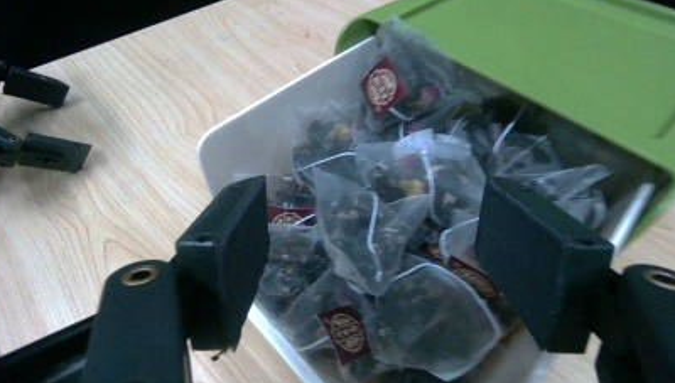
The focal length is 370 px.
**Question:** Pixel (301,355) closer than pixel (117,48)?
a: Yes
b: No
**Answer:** a

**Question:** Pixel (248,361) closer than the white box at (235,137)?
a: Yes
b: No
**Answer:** b

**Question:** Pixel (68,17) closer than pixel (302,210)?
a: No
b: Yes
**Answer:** a

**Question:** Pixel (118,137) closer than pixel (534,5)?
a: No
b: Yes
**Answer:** a

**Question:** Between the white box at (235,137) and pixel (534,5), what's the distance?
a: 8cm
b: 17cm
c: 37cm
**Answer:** b

